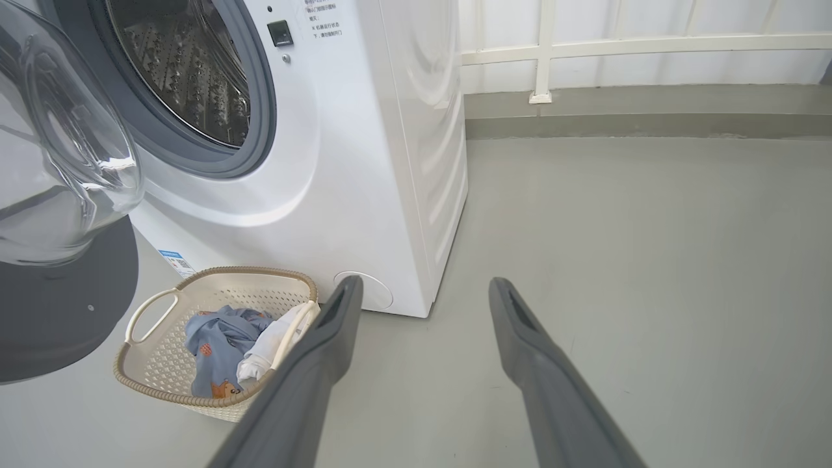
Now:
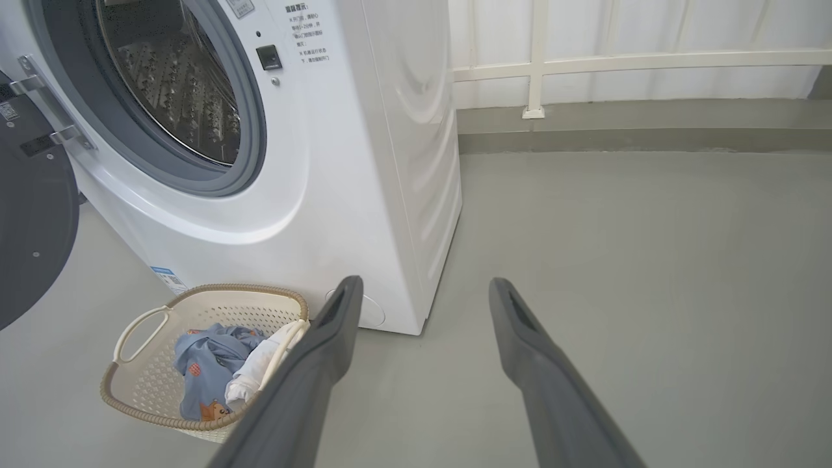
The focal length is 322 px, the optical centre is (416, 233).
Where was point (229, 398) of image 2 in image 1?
[240, 376]
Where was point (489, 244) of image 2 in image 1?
[495, 229]
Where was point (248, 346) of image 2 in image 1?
[258, 327]
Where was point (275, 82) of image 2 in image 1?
[286, 59]
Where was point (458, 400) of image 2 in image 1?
[465, 380]
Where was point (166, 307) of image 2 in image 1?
[176, 289]
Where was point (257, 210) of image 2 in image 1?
[266, 192]
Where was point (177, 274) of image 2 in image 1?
[185, 258]
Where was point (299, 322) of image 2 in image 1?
[308, 304]
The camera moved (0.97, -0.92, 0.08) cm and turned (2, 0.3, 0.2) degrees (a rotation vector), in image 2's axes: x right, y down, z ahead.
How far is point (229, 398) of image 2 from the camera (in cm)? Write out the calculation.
Same point in image 1: (240, 376)
Lens distortion: small
Corrected for the turn = (240, 376) rotated by (-2, -0.3, -0.2) degrees = (235, 391)
Parallax in y = 391 - 398 = -7 px, too small to triangulate
Depth by eye: about 41.5 cm
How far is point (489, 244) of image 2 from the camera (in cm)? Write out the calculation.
Same point in image 1: (495, 229)
Lens distortion: small
Corrected for the turn = (495, 229) rotated by (-2, -0.3, -0.2) degrees = (493, 240)
Parallax in x = 493 - 489 = 4 px, too small to triangulate
Depth by eye: about 71.3 cm
